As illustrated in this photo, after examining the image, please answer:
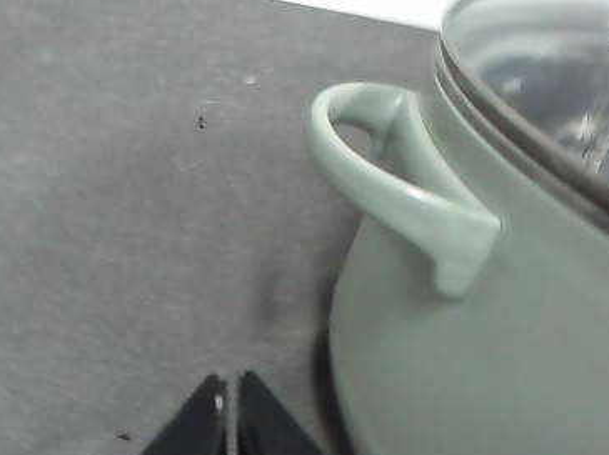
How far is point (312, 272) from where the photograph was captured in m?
0.366

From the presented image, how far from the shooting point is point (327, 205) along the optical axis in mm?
420

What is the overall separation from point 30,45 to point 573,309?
44.0 cm

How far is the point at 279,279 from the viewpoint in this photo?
1.163ft

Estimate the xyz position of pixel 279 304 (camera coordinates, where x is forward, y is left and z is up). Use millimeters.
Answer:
(340, 11, -34)

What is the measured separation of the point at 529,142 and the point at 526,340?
0.047m

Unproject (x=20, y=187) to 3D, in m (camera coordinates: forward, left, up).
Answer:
(0.367, 0.141, 0.020)

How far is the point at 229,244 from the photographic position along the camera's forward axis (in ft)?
1.208

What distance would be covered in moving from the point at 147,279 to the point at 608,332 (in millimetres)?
211

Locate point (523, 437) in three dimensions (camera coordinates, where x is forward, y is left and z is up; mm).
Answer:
(191, -53, -51)

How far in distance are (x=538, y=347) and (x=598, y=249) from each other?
0.095ft

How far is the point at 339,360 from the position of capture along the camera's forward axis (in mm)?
271

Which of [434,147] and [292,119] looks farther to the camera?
[292,119]

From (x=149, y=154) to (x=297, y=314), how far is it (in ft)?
0.474

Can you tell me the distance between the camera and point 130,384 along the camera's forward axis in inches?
11.03

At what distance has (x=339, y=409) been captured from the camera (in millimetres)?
273

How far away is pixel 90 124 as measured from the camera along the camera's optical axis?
1.428ft

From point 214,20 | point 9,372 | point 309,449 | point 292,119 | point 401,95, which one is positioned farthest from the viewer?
point 214,20

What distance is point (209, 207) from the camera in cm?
39.2

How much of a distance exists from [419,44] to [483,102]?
518 millimetres

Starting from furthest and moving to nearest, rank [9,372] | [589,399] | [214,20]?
[214,20] > [9,372] > [589,399]

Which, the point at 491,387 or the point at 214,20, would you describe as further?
the point at 214,20

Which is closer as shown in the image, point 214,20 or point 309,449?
point 309,449
